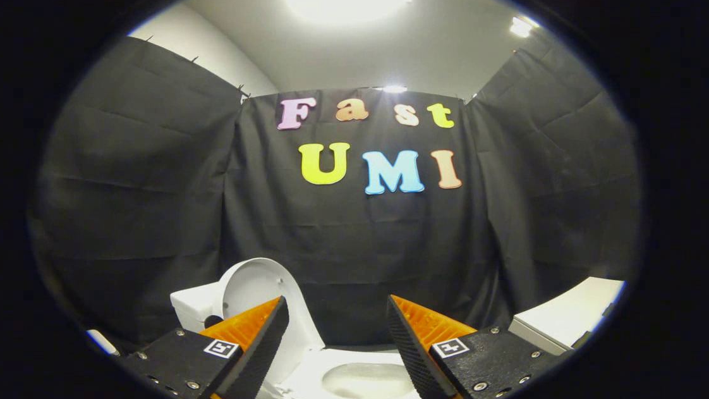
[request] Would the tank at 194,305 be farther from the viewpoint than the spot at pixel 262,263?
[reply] Nope.
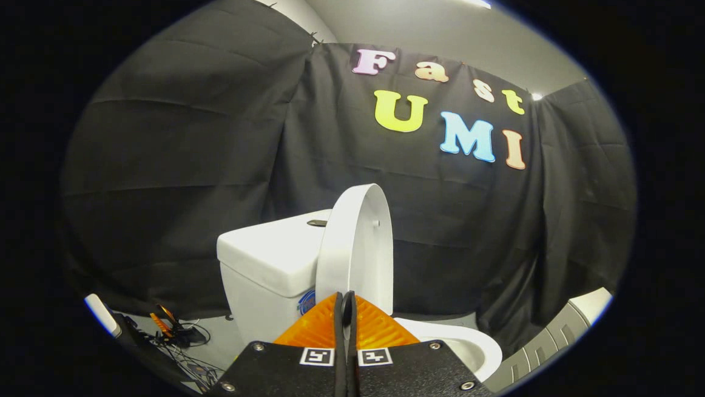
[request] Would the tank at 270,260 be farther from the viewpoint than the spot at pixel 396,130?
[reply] Nope.
